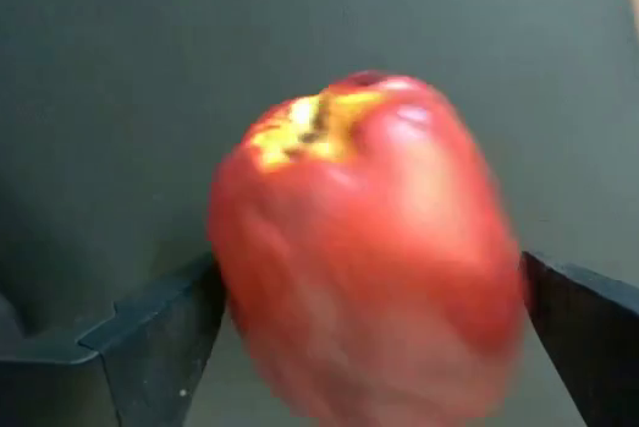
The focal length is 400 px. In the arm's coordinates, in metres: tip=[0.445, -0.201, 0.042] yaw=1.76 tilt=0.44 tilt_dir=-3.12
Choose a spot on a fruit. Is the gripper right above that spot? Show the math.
Fruit: pixel (361, 233)
Going straight down, the gripper lands at: (387, 274)
Gap right in the image ~ -0.011 m
Gap up in the image ~ 0.011 m
Image right, in the arm's axes = (cos(yaw), sin(yaw)) = (cos(1.76), sin(1.76)) = (-0.188, 0.982)
Image up, in the arm's axes = (-sin(yaw), cos(yaw)) = (-0.982, -0.188)
Move = gap right * image right + gap up * image up = -0.011 * (-0.188, 0.982) + 0.011 * (-0.982, -0.188) = (-0.009, -0.013) m
Target = tip + move = (0.445, -0.201) + (-0.009, -0.013) = (0.436, -0.214) m
Length of the move = sqrt((-0.009)**2 + (-0.013)**2) = 0.016 m
Lined up (within 0.02 m)? 0.016 < 0.02, so yes
